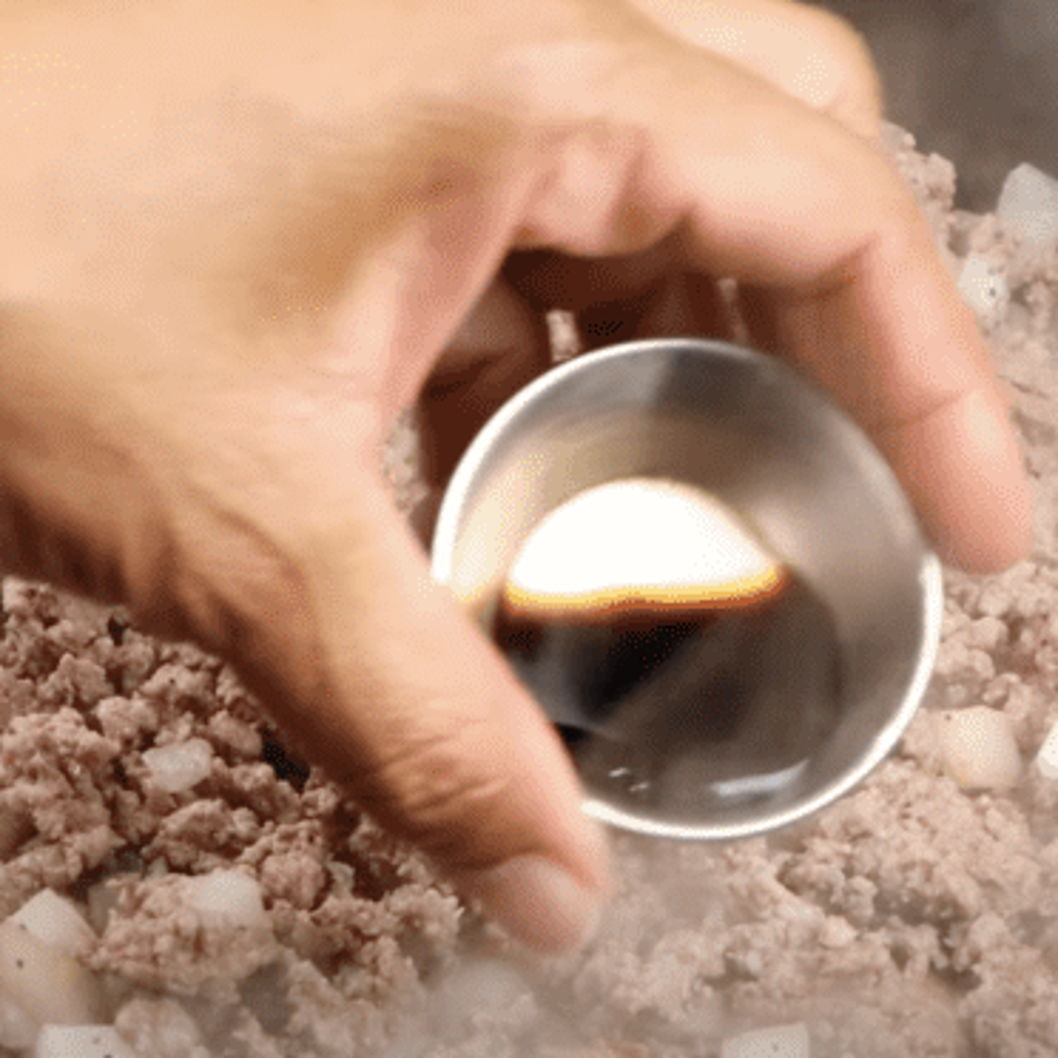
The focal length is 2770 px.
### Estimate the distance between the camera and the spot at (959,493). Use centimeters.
The depth is 33 centimetres.

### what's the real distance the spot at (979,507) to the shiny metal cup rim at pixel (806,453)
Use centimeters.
Just about 2 centimetres.

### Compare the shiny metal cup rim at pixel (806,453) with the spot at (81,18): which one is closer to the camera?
Going with the spot at (81,18).

